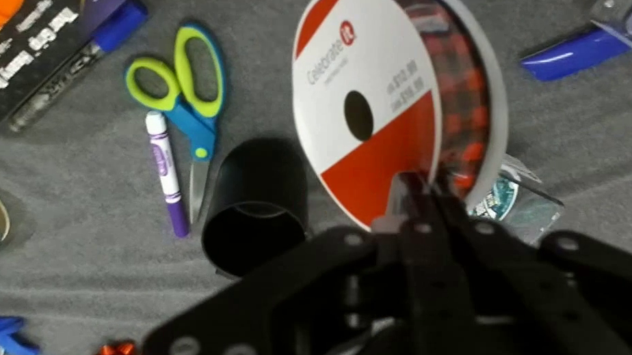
Query: Please tell me the depth of the ribbon spool at (x=366, y=89) as seen from the camera. I need it in mm.
Result: 183 mm
Query: How much distance separates the camera from the mug at (x=259, y=179) (mm)?
Result: 415 mm
Query: Now find how far the ribbon spool at (x=366, y=89) is from the point at (x=546, y=267). I need it in mm.
Result: 99 mm
Query: How far are the point at (x=392, y=22) and the mug at (x=259, y=179) from each other (mm)?
Result: 268 mm
Query: Can you tell how far the point at (x=515, y=82) is from the camera (mm)?
Result: 434 mm
Query: Depth reading at the point at (x=225, y=205) (mm)?
Result: 392 mm
